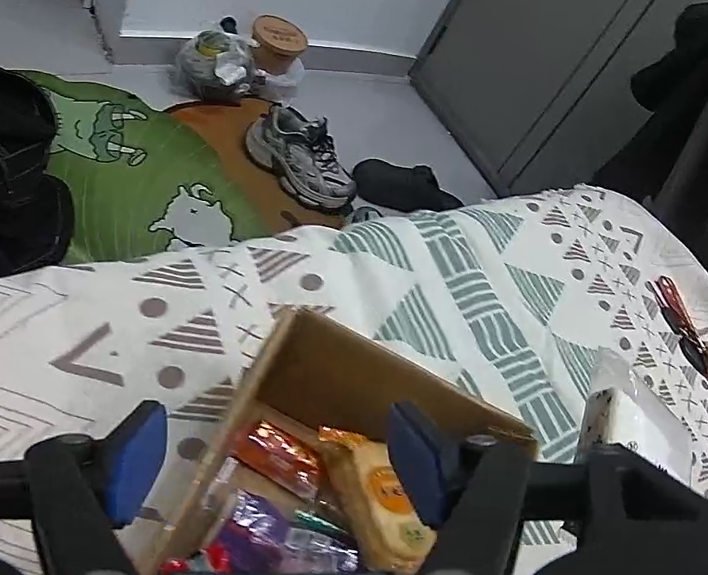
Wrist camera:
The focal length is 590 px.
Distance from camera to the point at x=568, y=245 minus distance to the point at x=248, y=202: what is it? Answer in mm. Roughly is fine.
-447

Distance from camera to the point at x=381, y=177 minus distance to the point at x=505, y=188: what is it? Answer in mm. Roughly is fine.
-279

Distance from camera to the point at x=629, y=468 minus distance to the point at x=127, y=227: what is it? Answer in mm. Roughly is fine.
-819

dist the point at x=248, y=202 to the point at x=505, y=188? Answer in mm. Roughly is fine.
758

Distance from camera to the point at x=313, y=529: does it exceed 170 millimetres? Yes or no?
yes

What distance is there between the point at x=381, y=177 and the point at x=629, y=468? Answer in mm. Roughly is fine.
1171

